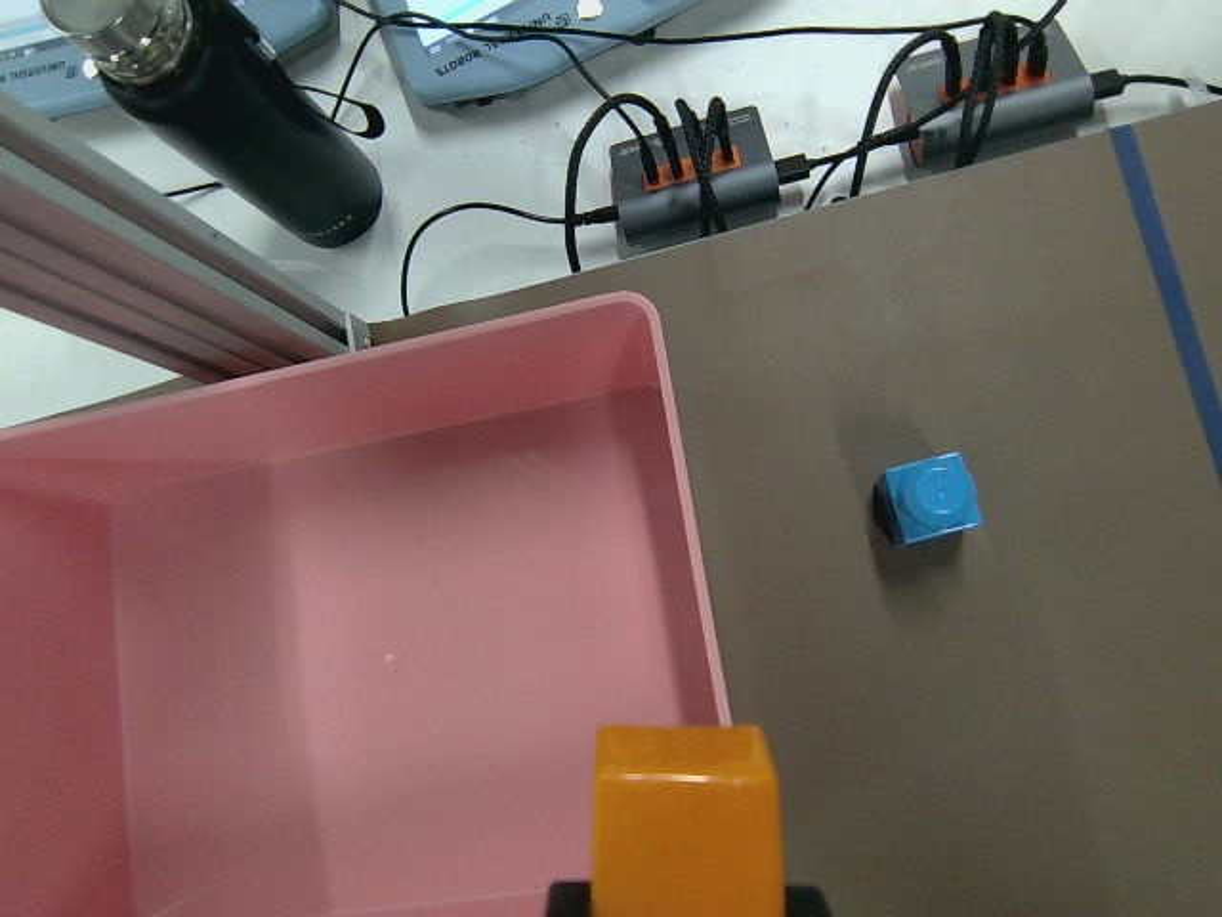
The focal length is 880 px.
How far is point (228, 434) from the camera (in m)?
0.405
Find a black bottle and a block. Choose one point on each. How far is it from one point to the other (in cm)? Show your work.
Black bottle: pixel (230, 115), depth ~ 44.1 cm
Block: pixel (684, 810), depth ~ 14.7 cm
Offset across the image ~ 30.6 cm
Depth offset = 44.1 - 14.7 = 29.4 cm
Total distance = sqrt(offset across the image**2 + depth offset**2) = sqrt(30.6**2 + 29.4**2) = 42.4 cm
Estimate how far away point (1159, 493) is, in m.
0.375
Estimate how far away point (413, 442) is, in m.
0.441
